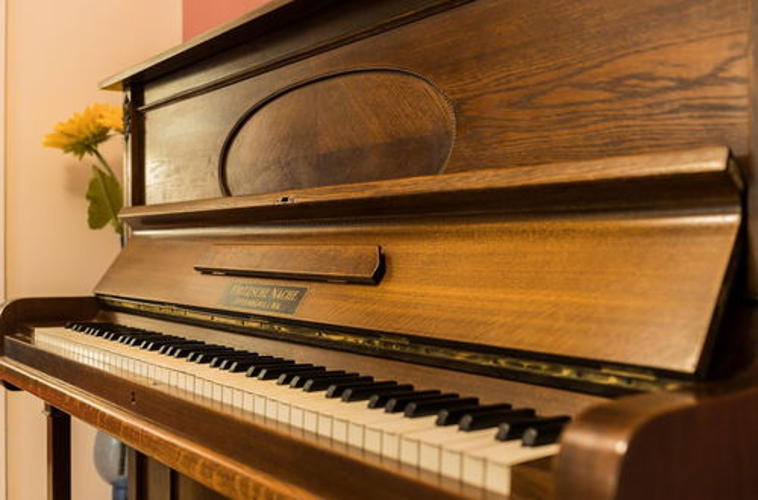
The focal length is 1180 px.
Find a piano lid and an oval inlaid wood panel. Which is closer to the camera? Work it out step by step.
Piano lid: pixel (464, 261), depth ≈ 167.9 cm
Oval inlaid wood panel: pixel (338, 134), depth ≈ 205.1 cm
Compare the depths: 167.9 < 205.1
Closer: piano lid
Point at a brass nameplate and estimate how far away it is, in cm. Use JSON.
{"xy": [264, 297], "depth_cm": 201.8}
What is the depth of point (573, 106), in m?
1.626
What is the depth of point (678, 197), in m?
1.443
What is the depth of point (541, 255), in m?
1.573
